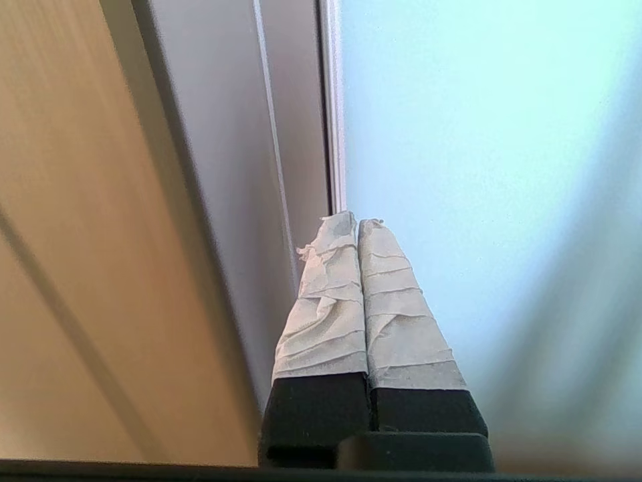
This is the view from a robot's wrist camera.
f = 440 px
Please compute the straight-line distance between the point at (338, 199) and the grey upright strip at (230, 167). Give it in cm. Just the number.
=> 12.6
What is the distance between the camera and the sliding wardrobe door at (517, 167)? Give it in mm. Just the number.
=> 473
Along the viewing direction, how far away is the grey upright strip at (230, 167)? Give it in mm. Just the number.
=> 472
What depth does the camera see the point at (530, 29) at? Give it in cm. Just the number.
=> 39.2
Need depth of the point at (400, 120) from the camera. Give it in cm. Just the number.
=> 45.5
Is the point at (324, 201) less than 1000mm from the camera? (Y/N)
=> Y.
